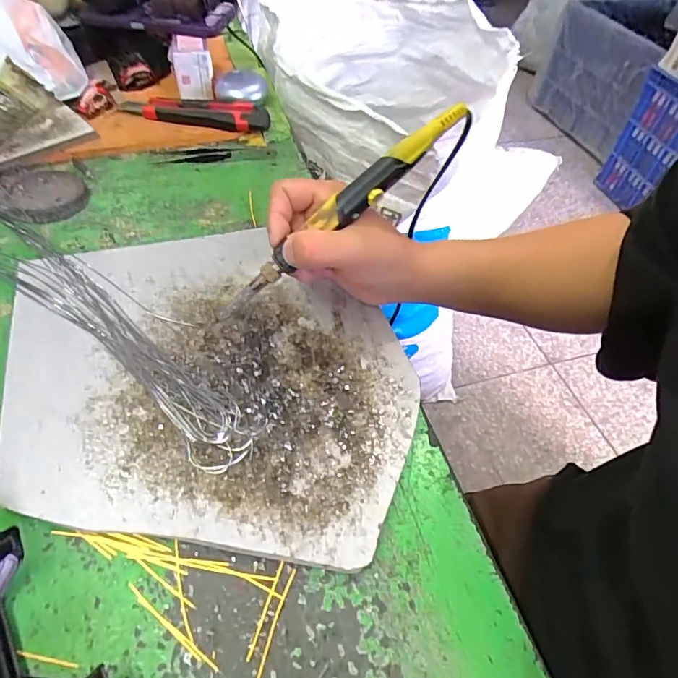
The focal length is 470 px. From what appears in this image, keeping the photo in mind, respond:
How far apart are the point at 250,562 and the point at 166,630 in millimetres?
48

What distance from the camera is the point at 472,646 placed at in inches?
9.17

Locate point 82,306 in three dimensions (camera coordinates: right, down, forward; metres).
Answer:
(-0.186, -0.023, 0.337)

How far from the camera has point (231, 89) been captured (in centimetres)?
53.7

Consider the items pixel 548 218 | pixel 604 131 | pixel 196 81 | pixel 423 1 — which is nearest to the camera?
pixel 196 81

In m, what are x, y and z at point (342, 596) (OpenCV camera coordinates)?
(0.002, 0.135, 0.244)

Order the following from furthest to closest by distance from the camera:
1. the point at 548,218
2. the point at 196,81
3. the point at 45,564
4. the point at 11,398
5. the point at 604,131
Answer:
the point at 604,131
the point at 548,218
the point at 196,81
the point at 11,398
the point at 45,564

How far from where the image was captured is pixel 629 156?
1.696m

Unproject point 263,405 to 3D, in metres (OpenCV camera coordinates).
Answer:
(-0.048, 0.042, 0.296)

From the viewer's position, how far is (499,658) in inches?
9.07

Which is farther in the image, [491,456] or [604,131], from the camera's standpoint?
[604,131]

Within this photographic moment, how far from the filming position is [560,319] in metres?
0.353

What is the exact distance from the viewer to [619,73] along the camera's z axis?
178.9cm

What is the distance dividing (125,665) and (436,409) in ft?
3.153

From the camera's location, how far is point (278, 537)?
249 mm

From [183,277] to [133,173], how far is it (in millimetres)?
182

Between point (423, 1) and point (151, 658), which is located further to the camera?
point (423, 1)

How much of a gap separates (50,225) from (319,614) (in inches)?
15.10

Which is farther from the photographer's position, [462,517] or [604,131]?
[604,131]

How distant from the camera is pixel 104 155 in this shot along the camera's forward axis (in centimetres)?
48.4

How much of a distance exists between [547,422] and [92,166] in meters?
1.082

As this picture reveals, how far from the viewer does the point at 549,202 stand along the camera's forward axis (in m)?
1.768
